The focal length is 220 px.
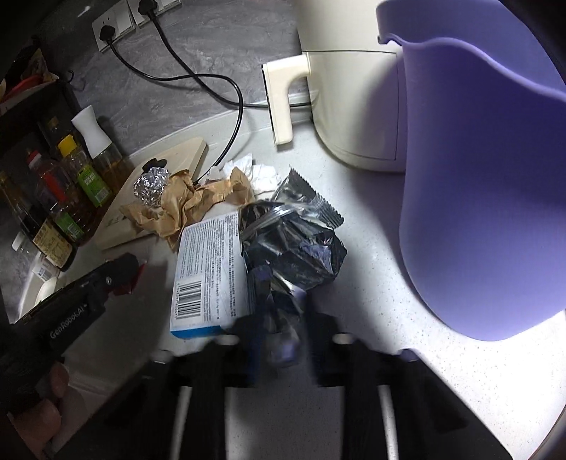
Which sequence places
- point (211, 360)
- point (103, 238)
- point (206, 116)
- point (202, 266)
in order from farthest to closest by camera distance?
point (206, 116) > point (103, 238) > point (202, 266) > point (211, 360)

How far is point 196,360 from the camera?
0.065m

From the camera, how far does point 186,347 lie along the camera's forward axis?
0.473ft

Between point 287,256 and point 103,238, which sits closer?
point 287,256

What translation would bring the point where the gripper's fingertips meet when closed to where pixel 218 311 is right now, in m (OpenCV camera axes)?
(-0.044, 0.009, 0.006)

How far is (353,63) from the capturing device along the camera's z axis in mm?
128

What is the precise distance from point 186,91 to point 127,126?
0.493 ft

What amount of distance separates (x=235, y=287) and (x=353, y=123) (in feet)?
0.587

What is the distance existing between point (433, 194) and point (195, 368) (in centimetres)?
11.9

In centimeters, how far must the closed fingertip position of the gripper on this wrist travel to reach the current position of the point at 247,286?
2.9

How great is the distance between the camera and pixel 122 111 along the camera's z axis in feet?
0.927

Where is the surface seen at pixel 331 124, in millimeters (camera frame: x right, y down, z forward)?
(53, -129, 208)

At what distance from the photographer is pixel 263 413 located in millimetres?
106

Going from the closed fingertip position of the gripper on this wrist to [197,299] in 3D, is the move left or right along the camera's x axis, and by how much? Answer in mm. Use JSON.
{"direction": "left", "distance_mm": 63}

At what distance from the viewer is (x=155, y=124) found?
327 mm

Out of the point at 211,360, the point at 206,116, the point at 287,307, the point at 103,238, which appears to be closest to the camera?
the point at 211,360

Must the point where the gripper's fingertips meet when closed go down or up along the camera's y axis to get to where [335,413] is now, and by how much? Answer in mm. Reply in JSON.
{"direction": "down", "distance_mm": 66}

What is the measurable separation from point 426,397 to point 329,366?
1.45 inches

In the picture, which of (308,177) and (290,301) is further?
(308,177)

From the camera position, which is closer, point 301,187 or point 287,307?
point 287,307

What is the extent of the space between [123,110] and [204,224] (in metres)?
0.357

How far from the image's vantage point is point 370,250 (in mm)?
165

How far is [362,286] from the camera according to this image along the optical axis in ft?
0.487

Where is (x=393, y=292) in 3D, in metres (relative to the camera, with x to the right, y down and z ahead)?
(0.080, 0.036, 0.139)

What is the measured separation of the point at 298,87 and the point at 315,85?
15.1cm

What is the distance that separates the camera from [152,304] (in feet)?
0.574

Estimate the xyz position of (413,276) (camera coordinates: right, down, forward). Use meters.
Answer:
(0.088, 0.023, 0.128)
